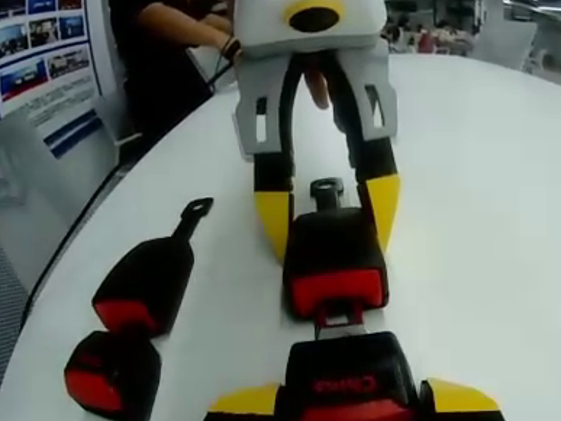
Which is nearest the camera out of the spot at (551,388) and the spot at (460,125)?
the spot at (551,388)
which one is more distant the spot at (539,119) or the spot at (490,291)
the spot at (539,119)
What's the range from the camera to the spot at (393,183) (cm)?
17.3 centimetres
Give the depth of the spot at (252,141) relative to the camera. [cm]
17.8 centimetres
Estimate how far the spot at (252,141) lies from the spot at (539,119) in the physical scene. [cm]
49.5 centimetres
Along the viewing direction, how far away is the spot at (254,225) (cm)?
24.0 centimetres
